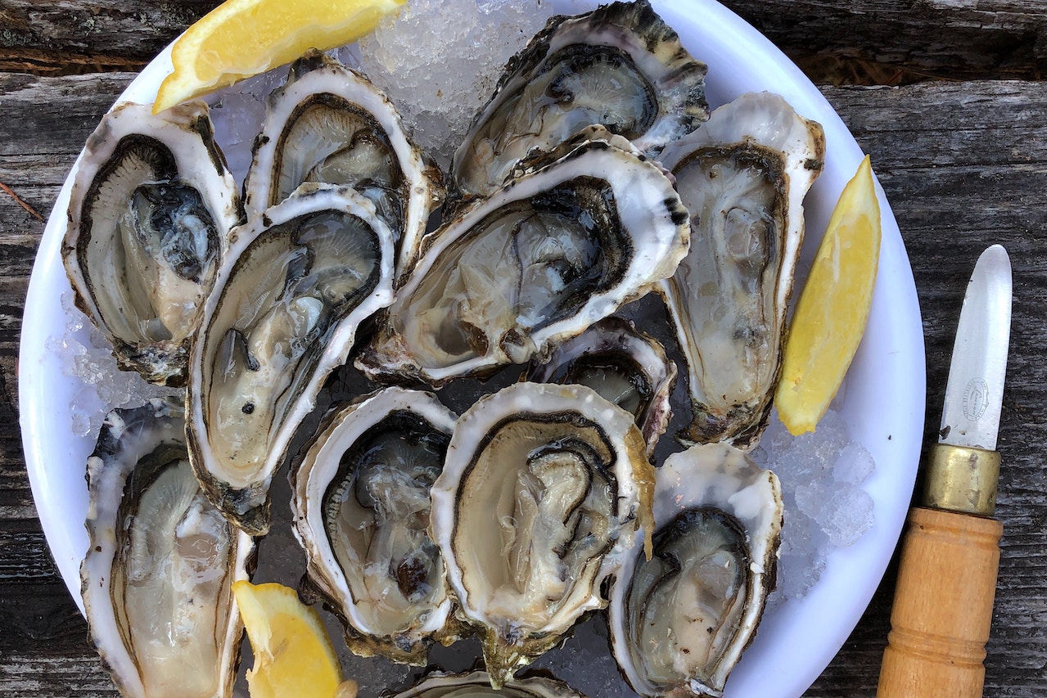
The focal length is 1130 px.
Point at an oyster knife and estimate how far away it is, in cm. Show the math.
Pixel: (980, 356)
Edge pixels: (965, 446), (997, 245)
Size in pixels = sqrt((997 - 965)^2 + (446 - 245)^2) = 204 px
True size ≈ 6.2 cm
Distance from the camera = focal length * true size / size in pixels = 1130 * 6.2 / 204 = 34.3 cm
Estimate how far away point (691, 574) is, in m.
0.340
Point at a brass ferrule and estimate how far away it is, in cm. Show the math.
Pixel: (961, 479)
Edge pixels: (926, 472), (995, 487)
Size in pixels = sqrt((995 - 926)^2 + (487 - 472)^2) = 71 px
True size ≈ 2.1 cm
Distance from the camera = focal length * true size / size in pixels = 1130 * 2.1 / 71 = 33.4 cm
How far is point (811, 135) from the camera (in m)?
0.323
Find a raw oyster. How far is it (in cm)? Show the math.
Pixel: (738, 258)
Edge pixels: (719, 441), (757, 96)
Size in pixels = sqrt((757 - 719)^2 + (441 - 96)^2) = 347 px
True size ≈ 10.5 cm
Distance from the camera = focal length * true size / size in pixels = 1130 * 10.5 / 347 = 34.2 cm
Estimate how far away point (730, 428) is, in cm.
33.1
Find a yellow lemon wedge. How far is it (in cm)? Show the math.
Pixel: (832, 307)
Edge pixels: (794, 434), (867, 156)
Size in pixels = sqrt((867 - 794)^2 + (434 - 156)^2) = 287 px
True size ≈ 8.0 cm
Distance from the camera = focal length * true size / size in pixels = 1130 * 8.0 / 287 = 31.5 cm
